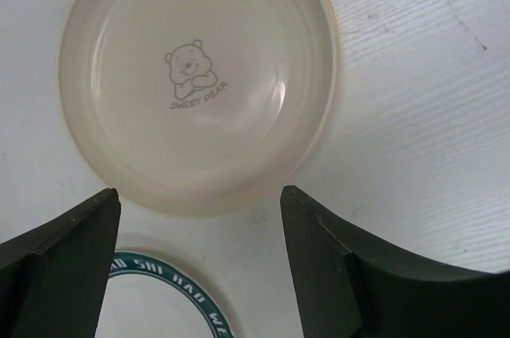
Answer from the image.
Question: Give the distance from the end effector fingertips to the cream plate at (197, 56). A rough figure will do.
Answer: 14 cm

